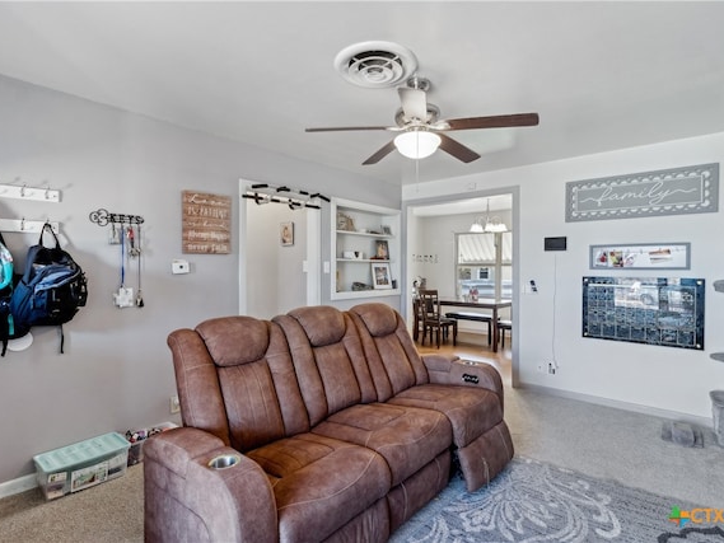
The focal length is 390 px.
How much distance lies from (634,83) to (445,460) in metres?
2.66

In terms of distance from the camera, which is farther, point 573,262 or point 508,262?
point 508,262

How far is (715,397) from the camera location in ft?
10.4

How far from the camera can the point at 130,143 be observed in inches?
117

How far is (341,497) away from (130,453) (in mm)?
2007

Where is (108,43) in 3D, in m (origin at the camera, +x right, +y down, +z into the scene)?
(-1.34, -1.21, 2.10)

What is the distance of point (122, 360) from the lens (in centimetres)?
292

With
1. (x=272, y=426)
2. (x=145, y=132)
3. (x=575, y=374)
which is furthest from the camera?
(x=575, y=374)

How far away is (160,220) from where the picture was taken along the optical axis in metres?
3.14

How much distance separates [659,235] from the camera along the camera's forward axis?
365 cm

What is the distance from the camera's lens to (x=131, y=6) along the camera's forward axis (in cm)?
180

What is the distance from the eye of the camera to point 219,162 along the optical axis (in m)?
3.52

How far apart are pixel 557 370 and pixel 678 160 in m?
2.35

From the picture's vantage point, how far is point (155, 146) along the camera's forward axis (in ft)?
10.2

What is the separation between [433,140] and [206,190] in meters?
2.06

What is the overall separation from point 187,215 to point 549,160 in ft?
12.1

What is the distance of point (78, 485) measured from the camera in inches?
96.8

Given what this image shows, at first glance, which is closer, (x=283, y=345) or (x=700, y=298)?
(x=283, y=345)

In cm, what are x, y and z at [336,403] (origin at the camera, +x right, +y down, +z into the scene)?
(-16, 84, 247)

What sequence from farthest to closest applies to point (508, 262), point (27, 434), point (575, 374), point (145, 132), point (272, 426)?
point (508, 262)
point (575, 374)
point (145, 132)
point (27, 434)
point (272, 426)

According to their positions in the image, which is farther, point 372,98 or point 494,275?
point 494,275

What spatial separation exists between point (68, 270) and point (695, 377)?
16.5ft

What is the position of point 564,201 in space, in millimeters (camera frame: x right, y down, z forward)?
(2202, -761, 4202)
